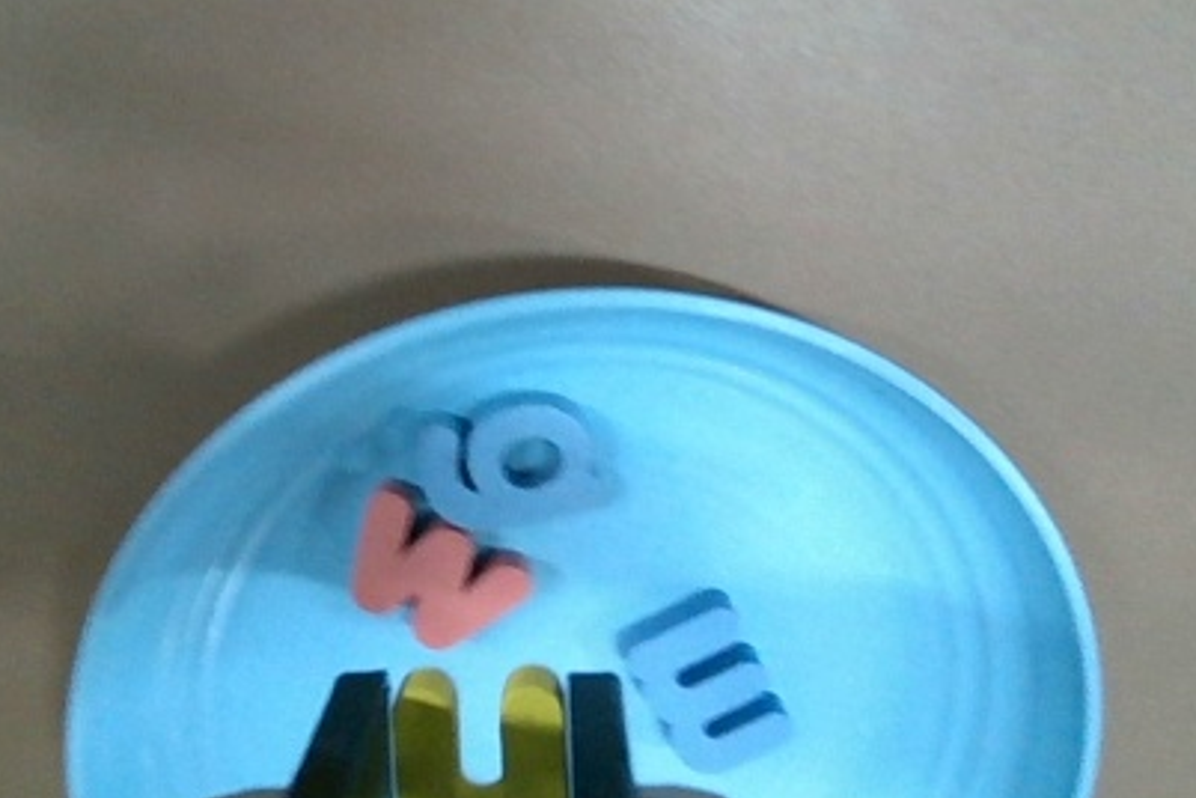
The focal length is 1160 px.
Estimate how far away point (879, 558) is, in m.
0.230
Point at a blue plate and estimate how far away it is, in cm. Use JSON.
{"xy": [789, 471], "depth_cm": 22.4}
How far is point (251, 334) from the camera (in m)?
0.217
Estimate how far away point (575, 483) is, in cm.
21.8
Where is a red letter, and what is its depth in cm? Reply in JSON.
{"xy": [432, 573], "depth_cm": 22.0}
